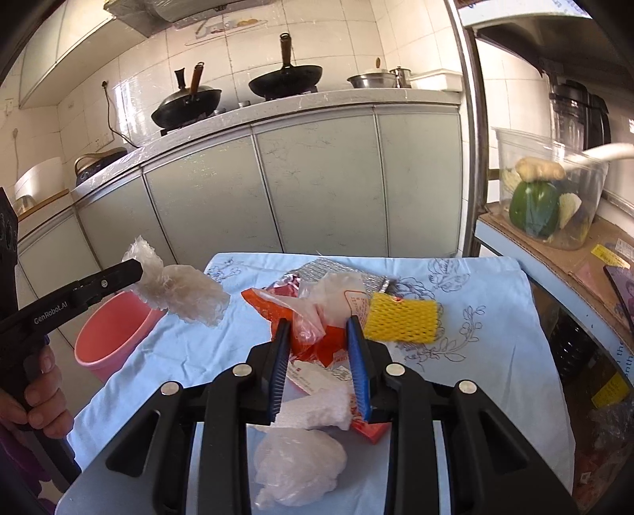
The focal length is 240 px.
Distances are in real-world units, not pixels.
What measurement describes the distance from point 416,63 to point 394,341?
118.8 centimetres

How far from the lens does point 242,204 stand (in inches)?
29.26

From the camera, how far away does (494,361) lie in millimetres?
179

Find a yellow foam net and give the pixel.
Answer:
[400, 317]

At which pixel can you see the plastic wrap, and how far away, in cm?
[186, 295], 16.2 cm

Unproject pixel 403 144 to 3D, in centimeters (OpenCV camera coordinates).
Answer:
(29.7, -40.6, 73.7)

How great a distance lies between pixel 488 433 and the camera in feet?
0.146

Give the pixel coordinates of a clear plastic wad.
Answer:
[297,467]

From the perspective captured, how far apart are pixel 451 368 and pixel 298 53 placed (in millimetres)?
1415

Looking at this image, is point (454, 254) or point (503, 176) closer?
point (503, 176)

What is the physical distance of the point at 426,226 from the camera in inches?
36.28

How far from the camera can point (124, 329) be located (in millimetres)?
407

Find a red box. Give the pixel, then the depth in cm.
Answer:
[371,429], 14.5 cm

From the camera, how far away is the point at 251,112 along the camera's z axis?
596mm

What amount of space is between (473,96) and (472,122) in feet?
0.159

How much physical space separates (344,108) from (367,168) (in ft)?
0.720

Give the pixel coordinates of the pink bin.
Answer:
[99,340]

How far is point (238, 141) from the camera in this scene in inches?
25.38

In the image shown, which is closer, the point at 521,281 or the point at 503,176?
the point at 521,281

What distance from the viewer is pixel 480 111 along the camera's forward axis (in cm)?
27.3

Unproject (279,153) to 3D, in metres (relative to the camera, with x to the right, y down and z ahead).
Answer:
(-0.116, -0.331, 0.689)

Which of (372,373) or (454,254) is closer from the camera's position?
(372,373)
